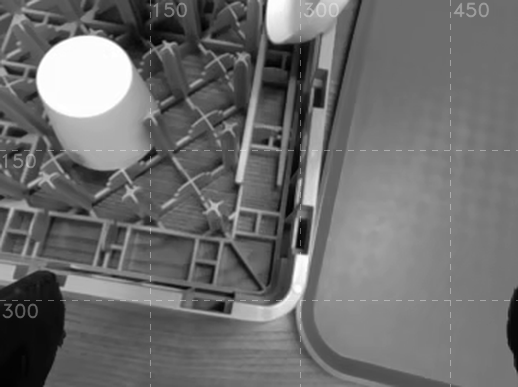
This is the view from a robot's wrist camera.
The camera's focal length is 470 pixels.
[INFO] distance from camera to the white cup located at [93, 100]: 11.0 inches
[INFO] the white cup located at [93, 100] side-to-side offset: 4.6 inches to the left
